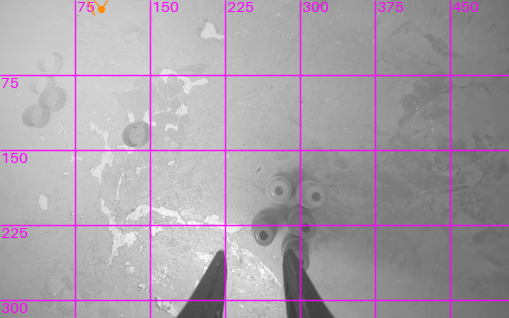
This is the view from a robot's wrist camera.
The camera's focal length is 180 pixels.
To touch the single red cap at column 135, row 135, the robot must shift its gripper 139 mm to the left, 17 mm up and 135 mm forward.
